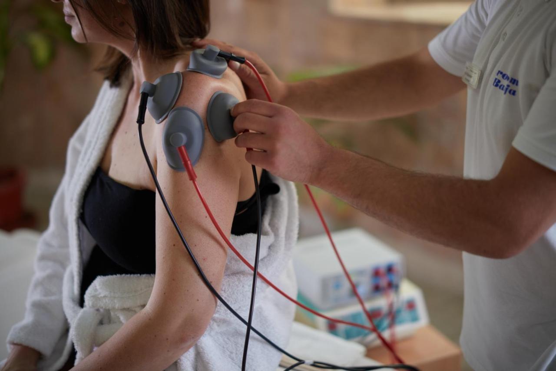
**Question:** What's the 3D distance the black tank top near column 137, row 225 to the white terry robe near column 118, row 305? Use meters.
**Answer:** Looks like 0.115 meters.

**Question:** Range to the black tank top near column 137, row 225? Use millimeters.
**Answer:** Maybe 1093 millimeters.

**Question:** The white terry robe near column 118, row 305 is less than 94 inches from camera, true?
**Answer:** yes

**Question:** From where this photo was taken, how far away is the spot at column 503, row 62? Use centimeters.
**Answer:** Roughly 103.4 centimeters.

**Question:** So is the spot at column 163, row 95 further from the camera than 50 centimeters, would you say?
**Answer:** yes

